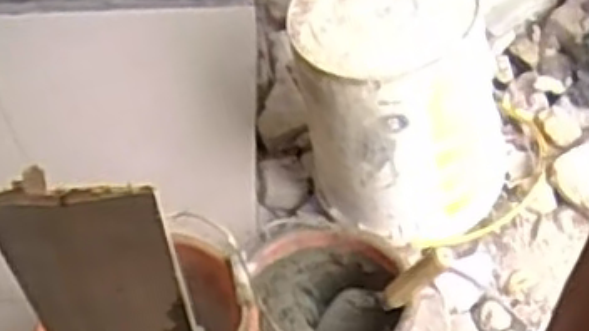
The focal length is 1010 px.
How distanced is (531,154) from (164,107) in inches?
26.45

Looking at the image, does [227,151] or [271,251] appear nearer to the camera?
[271,251]

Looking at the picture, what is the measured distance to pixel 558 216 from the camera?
62.50 inches

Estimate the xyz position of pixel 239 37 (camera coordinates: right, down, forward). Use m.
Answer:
(-0.104, -0.244, 1.953)

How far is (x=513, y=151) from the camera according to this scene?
1675mm

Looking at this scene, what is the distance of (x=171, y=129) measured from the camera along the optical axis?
186.6cm

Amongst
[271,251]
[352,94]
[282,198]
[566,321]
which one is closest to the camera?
[566,321]

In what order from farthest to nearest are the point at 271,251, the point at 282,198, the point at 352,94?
the point at 282,198 → the point at 271,251 → the point at 352,94

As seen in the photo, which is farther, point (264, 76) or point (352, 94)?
point (264, 76)

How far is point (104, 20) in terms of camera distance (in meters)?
1.929

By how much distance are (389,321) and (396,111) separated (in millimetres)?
307

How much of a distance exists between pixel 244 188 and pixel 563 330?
1.449 metres

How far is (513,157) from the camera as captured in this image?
1.664m

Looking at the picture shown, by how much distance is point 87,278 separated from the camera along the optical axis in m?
0.762

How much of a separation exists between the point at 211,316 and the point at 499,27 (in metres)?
0.747

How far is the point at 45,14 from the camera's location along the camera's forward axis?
6.410 feet

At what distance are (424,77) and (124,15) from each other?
796mm

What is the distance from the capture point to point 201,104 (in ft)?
6.238

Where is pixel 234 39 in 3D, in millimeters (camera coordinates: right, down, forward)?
(-113, -240, 1949)

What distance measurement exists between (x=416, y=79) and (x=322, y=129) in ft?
0.600

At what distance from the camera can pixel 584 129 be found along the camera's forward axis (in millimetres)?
1651

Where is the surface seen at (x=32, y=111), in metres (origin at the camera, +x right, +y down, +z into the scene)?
(-0.457, -0.094, 1.818)

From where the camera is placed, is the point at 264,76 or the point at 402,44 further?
the point at 264,76
